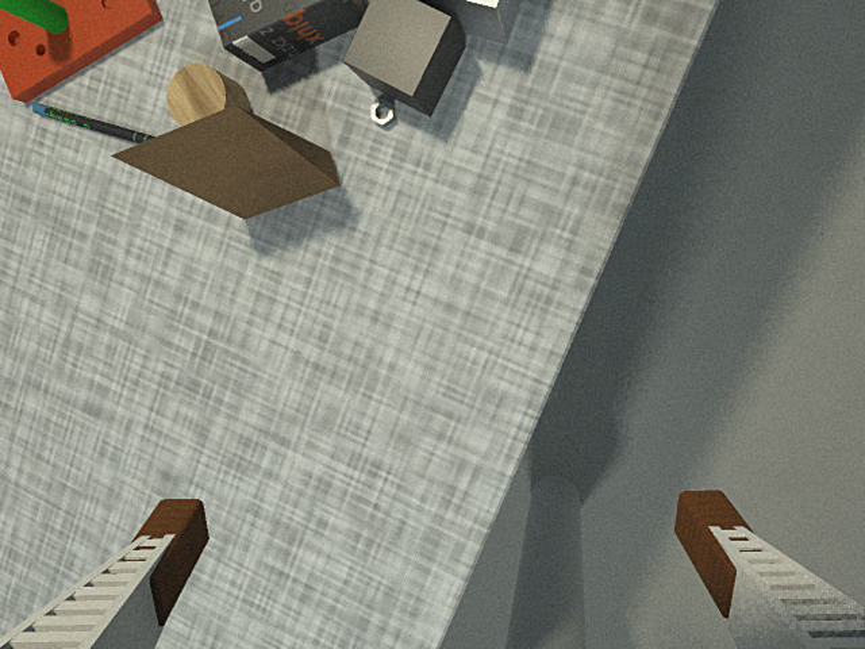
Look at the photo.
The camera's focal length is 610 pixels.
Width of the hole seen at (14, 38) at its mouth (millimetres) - 10 mm
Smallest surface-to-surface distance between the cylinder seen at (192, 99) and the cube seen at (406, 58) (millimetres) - 78 mm
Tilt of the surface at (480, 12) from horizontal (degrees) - 90 deg
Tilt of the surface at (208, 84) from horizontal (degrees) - 0 deg
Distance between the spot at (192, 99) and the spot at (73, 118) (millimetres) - 103 mm
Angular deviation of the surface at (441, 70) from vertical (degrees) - 0 deg
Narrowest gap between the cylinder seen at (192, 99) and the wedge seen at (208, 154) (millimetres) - 29 mm
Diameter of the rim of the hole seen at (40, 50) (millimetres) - 8 mm
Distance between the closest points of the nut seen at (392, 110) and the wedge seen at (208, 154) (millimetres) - 33 mm
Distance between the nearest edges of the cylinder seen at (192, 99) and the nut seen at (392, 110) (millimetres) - 81 mm
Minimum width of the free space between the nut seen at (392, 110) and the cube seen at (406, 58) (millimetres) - 4 mm
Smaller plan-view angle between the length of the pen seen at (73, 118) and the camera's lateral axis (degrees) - 17 deg
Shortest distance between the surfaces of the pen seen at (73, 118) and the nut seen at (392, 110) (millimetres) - 129 mm
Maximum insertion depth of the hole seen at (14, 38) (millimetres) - 5 mm
